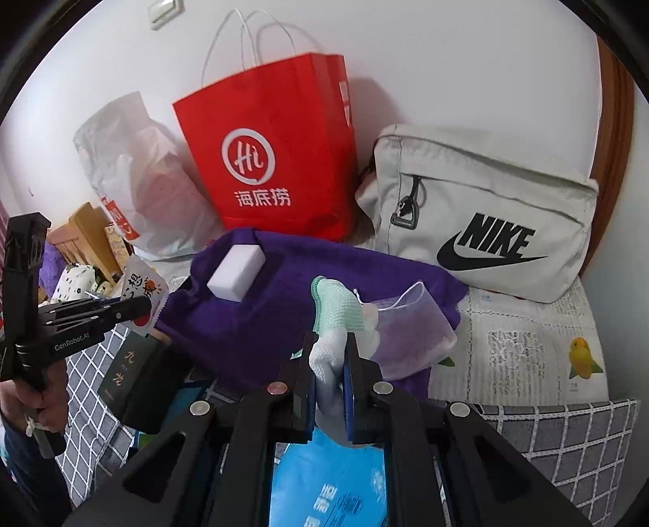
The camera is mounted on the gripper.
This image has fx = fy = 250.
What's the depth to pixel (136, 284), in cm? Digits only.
18.6

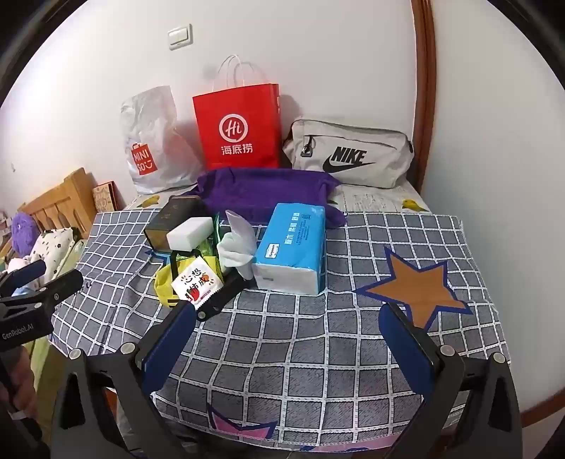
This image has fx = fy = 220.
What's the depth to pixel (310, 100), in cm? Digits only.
58.5

